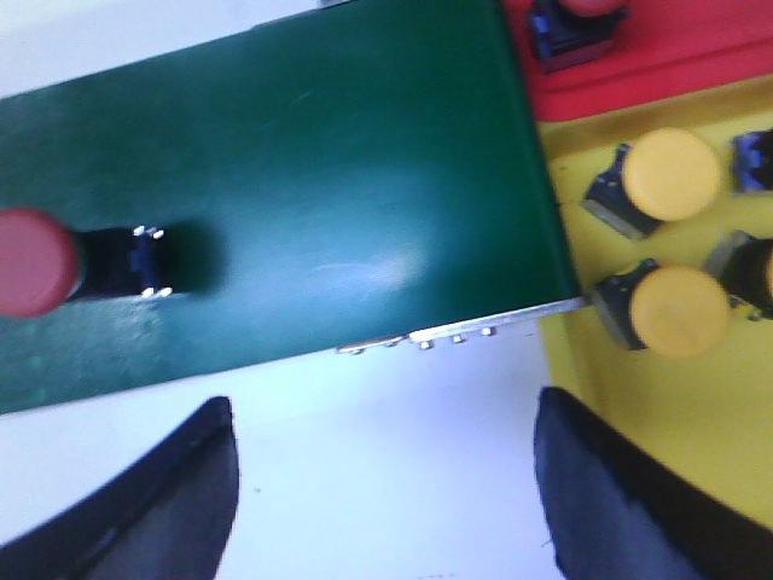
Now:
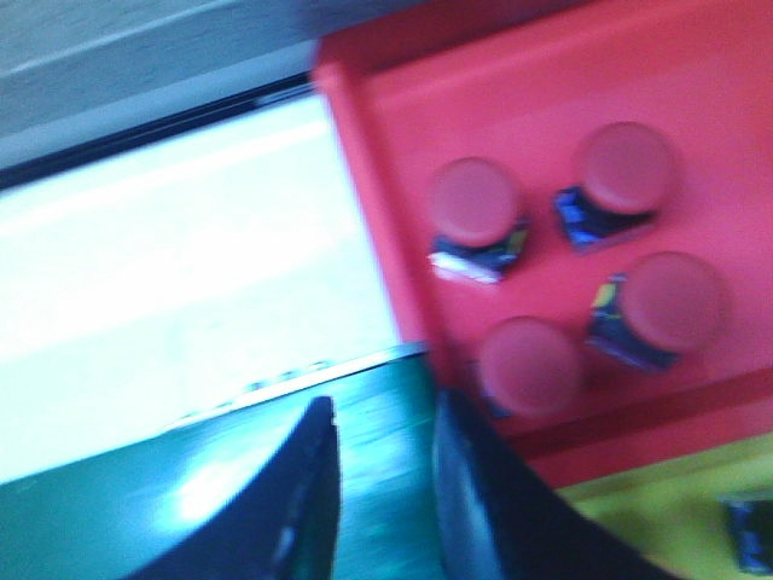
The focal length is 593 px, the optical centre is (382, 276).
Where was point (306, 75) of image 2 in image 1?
out of view
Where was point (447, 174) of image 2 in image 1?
out of view
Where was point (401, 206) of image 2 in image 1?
out of view
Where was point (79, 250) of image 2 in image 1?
out of view
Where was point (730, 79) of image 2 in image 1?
out of view
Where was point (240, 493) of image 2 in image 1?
on the gripper
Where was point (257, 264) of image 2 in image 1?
out of view
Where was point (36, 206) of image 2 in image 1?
out of view
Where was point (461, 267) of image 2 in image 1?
out of view
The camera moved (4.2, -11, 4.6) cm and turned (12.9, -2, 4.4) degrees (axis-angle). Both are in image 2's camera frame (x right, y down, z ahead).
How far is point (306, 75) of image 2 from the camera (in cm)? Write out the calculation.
Same point in image 1: out of view, so can't triangulate
Depth: about 34.4 cm
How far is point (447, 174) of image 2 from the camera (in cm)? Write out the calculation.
Same point in image 1: out of view, so can't triangulate
Depth: about 24.3 cm
